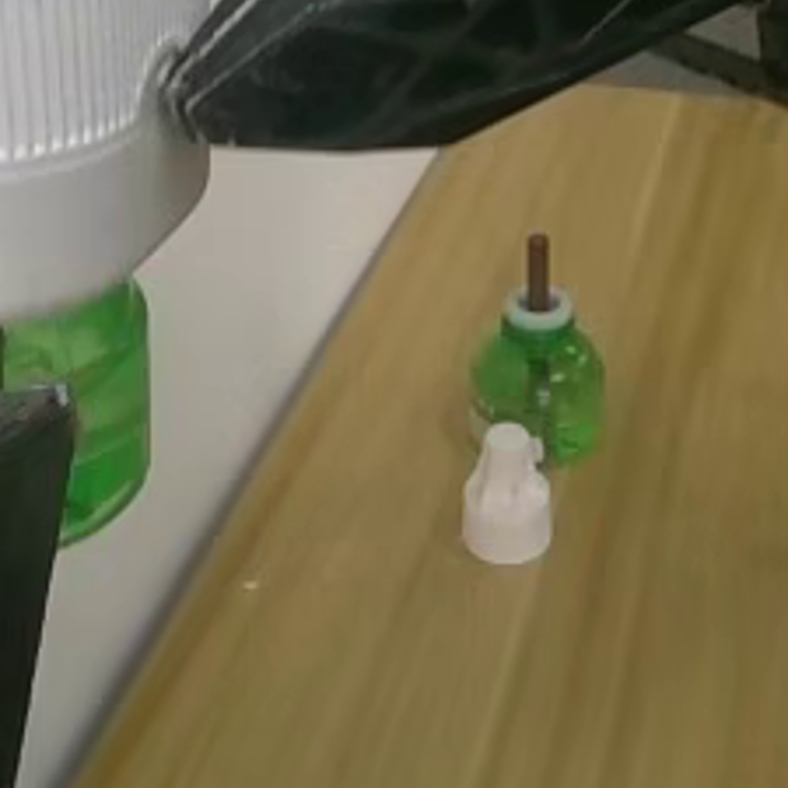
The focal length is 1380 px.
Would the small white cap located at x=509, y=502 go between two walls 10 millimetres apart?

No

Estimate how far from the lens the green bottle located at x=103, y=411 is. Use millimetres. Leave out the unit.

166

